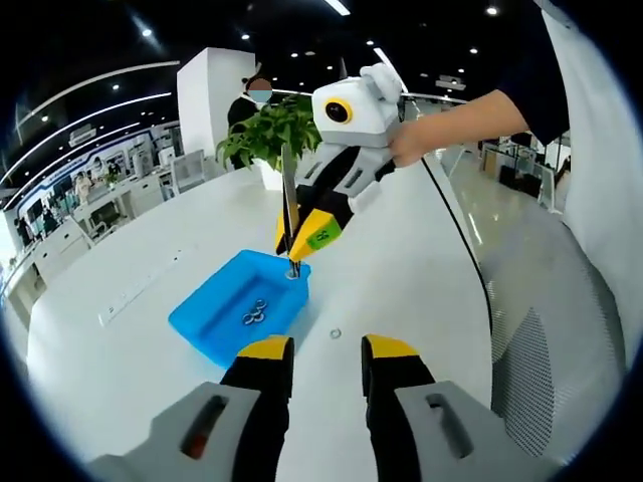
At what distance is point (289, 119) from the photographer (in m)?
0.54

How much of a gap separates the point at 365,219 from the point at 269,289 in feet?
0.95

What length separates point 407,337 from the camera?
226 millimetres

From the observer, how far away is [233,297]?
0.29 metres

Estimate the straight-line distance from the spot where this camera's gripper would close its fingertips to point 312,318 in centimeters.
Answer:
15.5

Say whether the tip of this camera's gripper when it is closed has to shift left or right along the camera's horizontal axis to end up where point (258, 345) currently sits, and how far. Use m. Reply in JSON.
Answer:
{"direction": "left", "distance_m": 0.036}

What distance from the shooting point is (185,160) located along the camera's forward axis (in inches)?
75.46

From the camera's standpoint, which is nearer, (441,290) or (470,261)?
(441,290)

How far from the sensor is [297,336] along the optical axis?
0.24m

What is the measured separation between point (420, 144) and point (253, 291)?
0.31m

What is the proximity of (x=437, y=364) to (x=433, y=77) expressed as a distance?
233.64 inches

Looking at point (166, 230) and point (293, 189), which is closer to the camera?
point (293, 189)

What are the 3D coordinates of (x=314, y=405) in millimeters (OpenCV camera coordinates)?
(-11, 160, 164)

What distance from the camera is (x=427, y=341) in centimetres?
21.6

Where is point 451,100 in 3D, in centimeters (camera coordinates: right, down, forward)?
(337.4, -379.5, 401.0)

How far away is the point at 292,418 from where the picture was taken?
0.493 ft

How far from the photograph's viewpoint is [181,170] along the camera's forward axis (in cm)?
194.3

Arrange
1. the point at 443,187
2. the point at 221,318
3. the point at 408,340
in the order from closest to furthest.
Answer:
the point at 408,340
the point at 221,318
the point at 443,187

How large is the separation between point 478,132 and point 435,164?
1.05m

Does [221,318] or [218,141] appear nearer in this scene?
[221,318]

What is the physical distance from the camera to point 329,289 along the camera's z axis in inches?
12.14

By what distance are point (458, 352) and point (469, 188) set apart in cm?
433.1

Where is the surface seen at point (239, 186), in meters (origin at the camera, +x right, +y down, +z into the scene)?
(-0.372, -0.242, 0.842)

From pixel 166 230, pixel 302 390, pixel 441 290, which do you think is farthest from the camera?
pixel 166 230

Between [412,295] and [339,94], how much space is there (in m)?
0.27

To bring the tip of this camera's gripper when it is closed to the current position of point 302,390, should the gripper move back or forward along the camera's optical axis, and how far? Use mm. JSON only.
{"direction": "forward", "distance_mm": 63}

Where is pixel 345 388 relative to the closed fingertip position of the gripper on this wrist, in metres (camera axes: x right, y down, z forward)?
(0.016, 0.090, 0.064)
